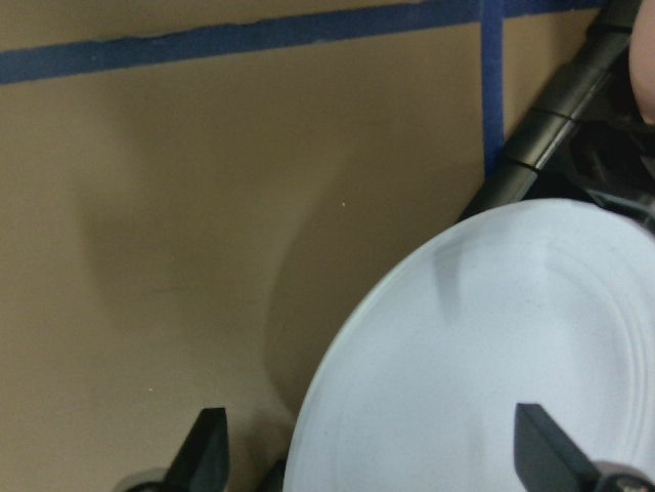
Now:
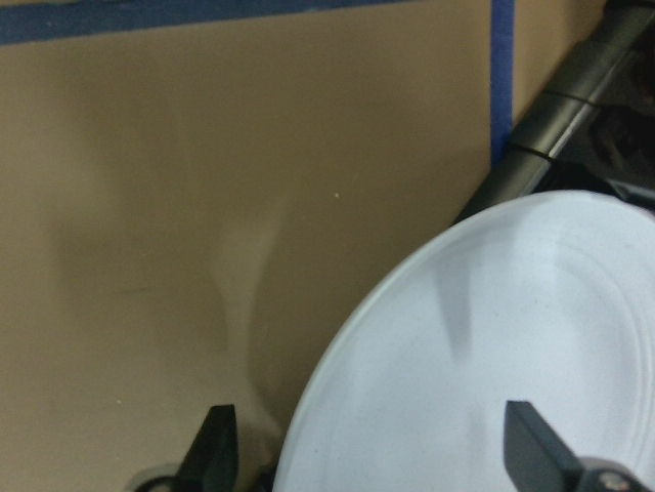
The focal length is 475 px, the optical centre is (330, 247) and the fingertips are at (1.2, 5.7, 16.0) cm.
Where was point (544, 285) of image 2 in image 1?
[536, 286]
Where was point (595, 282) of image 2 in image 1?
[584, 283]
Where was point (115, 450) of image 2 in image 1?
[147, 434]
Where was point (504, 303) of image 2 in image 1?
[498, 303]
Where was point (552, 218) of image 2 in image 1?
[540, 223]
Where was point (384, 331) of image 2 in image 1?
[387, 327]
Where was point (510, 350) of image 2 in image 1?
[505, 347]
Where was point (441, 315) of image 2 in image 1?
[441, 312]
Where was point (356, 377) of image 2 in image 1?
[360, 369]
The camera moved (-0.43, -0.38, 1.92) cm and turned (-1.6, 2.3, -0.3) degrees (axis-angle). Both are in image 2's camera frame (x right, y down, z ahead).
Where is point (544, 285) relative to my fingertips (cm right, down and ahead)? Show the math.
Same point in image 1: (536, 286)
Lens distortion: small
Without the rotation = (536, 286) rotated by (1.6, -2.3, 0.3) degrees = (513, 273)
Parallax in x = 513 - 544 = -31 px
Pixels from centre = 513 - 330 = 183 px
Depth = (focal length * move right - pixels from centre * move ahead) / parallax = (475 * (-0.43) - 183 * 1.92) / (-31) = (-204.25 - 351.36) / (-31) = -555.61 / (-31) = 17.9 cm
Right of the camera = (x - centre x) * depth / focal length = (544 - 330) * 17.9 / 475 = 8.1 cm
Down from the camera = (y - centre y) * depth / focal length = (285 - 247) * 17.9 / 475 = 1.4 cm
From the fingertips = (right, down, depth) - fingertips = (8.1, 1.4, 17.9) - (1.2, 5.7, 16.0) = (6.9, -4.3, 1.9) cm
If I closed now, would that point be between the fingertips? no
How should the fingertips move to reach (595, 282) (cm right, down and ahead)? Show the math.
Same point in image 1: (584, 283)
Lens distortion: small
Without the rotation = (584, 283) rotated by (1.6, -2.3, 0.3) degrees = (559, 270)
Parallax in x = 559 - 595 = -36 px
Pixels from centre = 559 - 330 = 229 px
Depth = (focal length * move right - pixels from centre * move ahead) / parallax = (475 * (-0.43) - 229 * 1.92) / (-36) = (-204.25 - 439.68) / (-36) = -643.93 / (-36) = 17.9 cm
Right of the camera = (x - centre x) * depth / focal length = (595 - 330) * 17.9 / 475 = 10.0 cm
Down from the camera = (y - centre y) * depth / focal length = (282 - 247) * 17.9 / 475 = 1.3 cm
From the fingertips = (right, down, depth) - fingertips = (10.0, 1.3, 17.9) - (1.2, 5.7, 16.0) = (8.8, -4.4, 1.9) cm
If I closed now, would that point be between the fingertips? no
